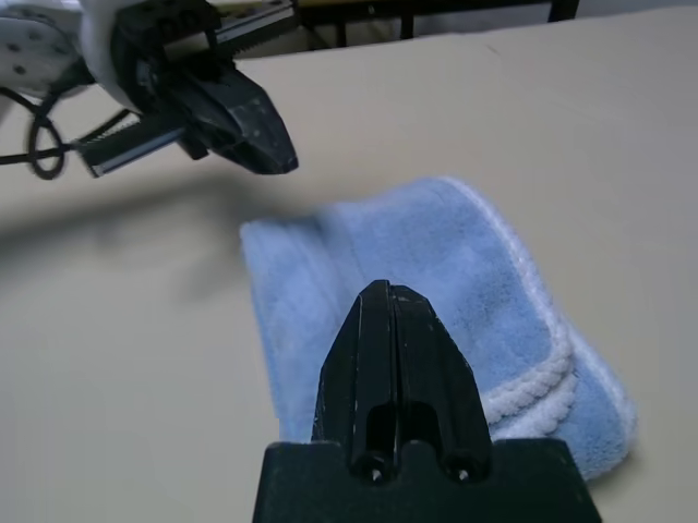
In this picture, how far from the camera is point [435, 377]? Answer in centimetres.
Looks like 8.4 centimetres.
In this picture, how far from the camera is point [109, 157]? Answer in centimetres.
Looks like 19.0 centimetres.
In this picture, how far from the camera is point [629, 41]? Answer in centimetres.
Looks like 51.6 centimetres.
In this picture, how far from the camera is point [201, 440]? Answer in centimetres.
Looks like 17.1 centimetres.
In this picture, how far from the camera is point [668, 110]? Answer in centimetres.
Looks like 37.2 centimetres.
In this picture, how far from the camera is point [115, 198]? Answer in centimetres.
Looks like 31.5 centimetres.
